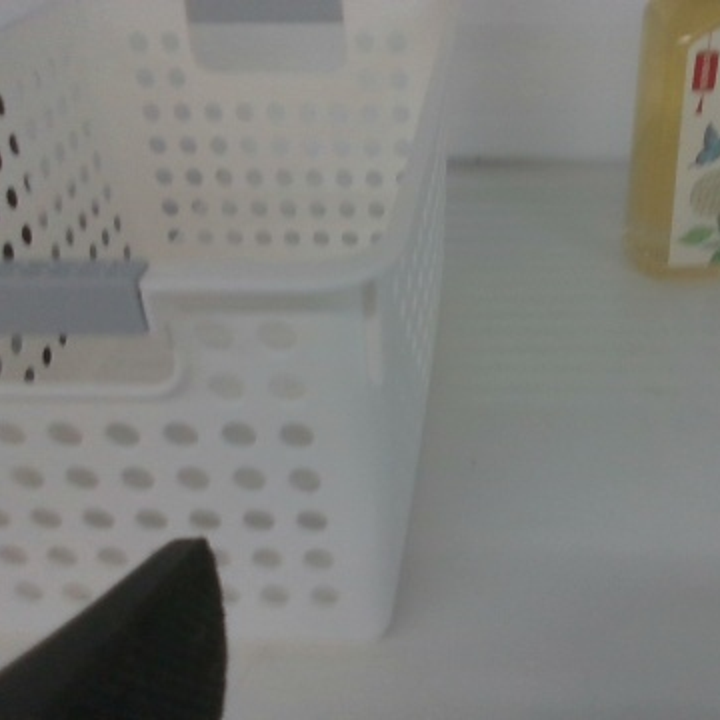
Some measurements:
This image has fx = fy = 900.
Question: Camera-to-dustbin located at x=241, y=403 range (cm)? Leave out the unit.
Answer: 21.7

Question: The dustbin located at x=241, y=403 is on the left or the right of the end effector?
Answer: left

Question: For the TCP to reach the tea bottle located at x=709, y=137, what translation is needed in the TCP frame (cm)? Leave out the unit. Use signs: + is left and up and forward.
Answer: (-10.7, +1.6, +34.4)

